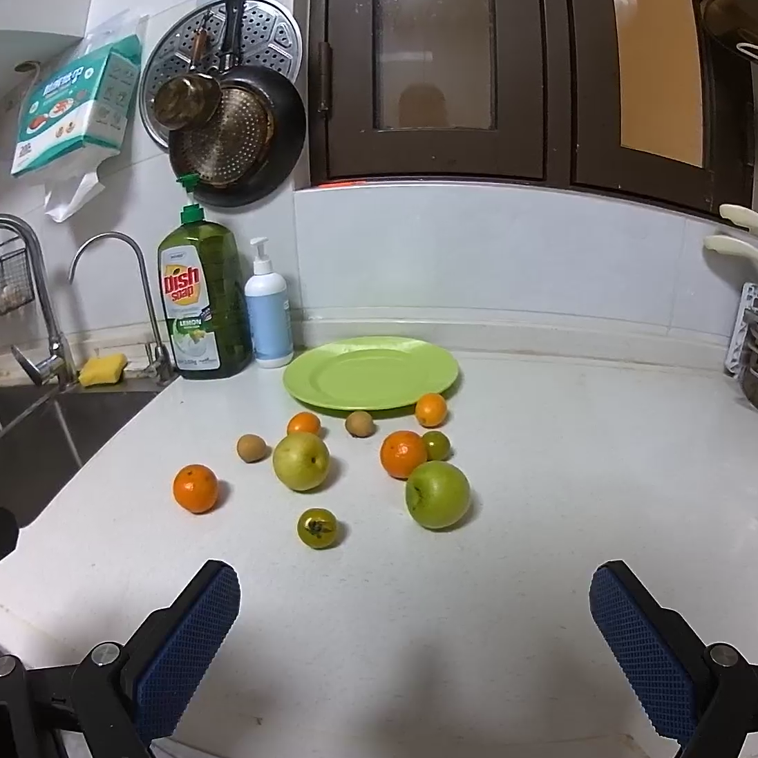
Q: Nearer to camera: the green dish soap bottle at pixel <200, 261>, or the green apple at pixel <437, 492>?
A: green apple
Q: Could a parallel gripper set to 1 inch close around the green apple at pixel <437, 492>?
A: No.
